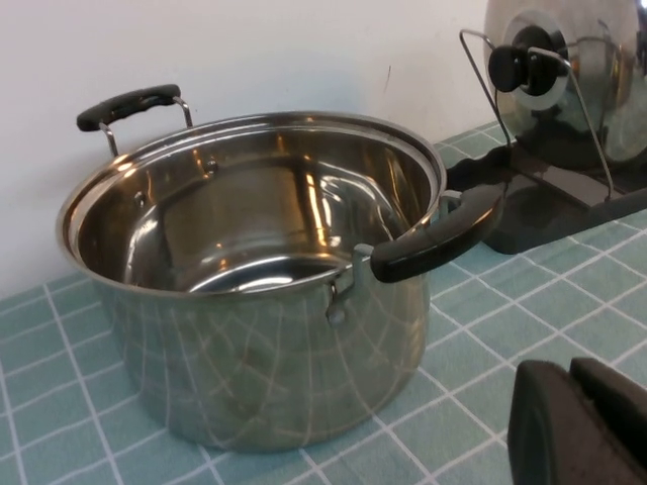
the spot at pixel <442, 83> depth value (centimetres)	67.6
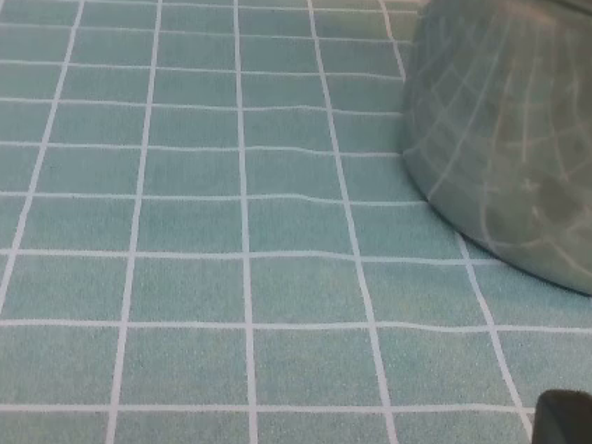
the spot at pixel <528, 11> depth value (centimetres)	30.3
